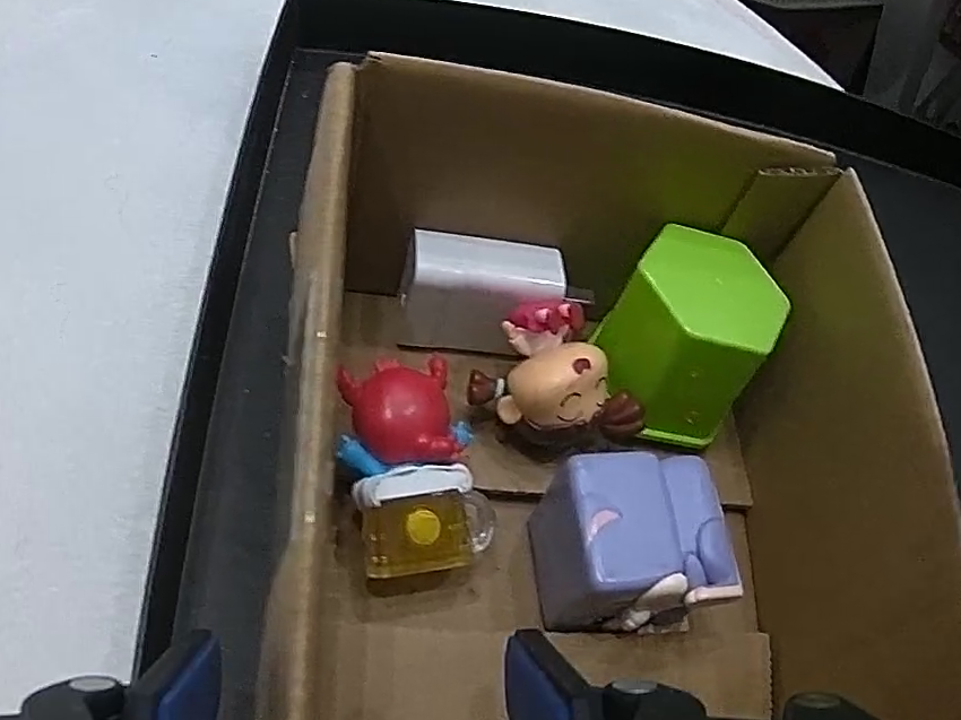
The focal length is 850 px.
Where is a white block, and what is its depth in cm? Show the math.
Pixel: (485, 269)
Endpoints: (400, 285), (540, 304)
Apparent size = sqrt((540 - 400)^2 + (304 - 285)^2) = 141 px
Actual size: about 4.2 cm
Depth = focal length * actual size / apparent size = 850 * 4.2 / 141 = 25.3 cm
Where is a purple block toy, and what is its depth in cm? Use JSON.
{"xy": [632, 538], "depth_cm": 20.5}
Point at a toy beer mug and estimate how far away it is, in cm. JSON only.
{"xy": [420, 532], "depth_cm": 22.1}
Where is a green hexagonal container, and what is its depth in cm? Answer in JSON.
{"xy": [698, 330], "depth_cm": 21.8}
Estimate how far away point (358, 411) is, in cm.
22.7
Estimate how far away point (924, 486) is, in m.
0.17
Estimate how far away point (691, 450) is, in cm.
26.1
